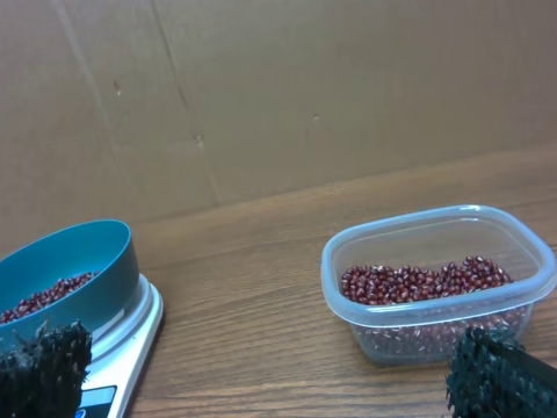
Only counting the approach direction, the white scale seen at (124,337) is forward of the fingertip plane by 19.8 centimeters.
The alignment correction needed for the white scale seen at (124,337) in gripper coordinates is 14.4 centimeters left and 18.7 centimeters down.
